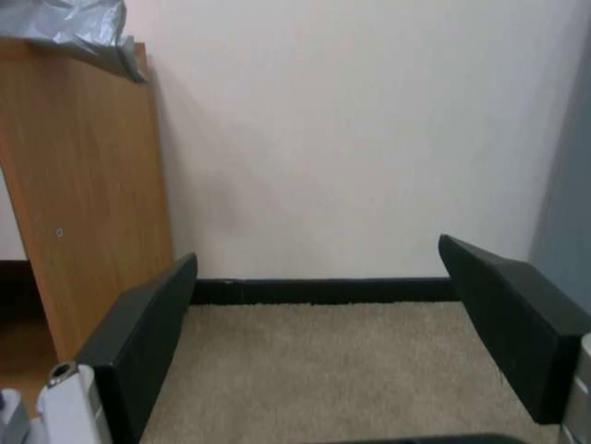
Measure point (477, 230) to the garbage bag located at (74, 28), straight line.
=> 0.767 m
i need the depth for the garbage bag located at (74, 28)
=> 0.301 m
How far away from the viewer does point (217, 388) sit?
=> 0.563 m
